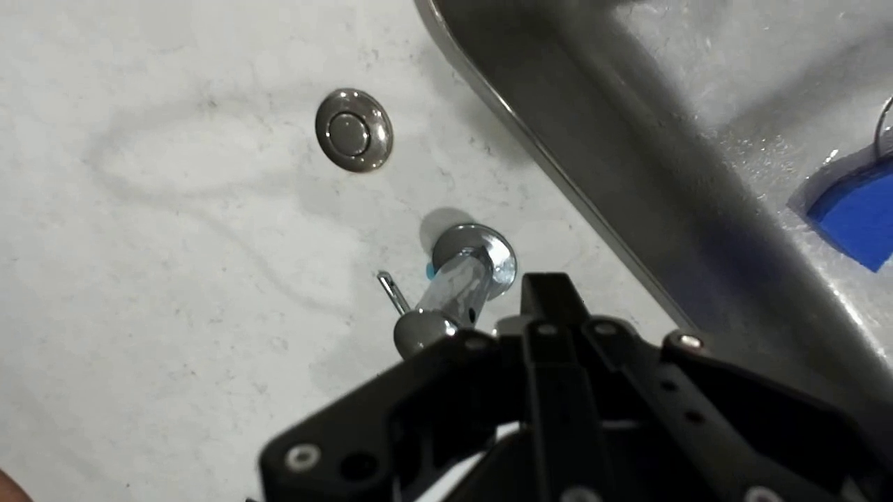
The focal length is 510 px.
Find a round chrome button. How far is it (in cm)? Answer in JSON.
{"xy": [354, 131], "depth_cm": 28.5}
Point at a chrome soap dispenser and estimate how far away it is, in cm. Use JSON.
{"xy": [458, 289], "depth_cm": 25.0}
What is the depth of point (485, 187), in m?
0.279
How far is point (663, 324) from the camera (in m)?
0.286
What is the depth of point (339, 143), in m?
0.291
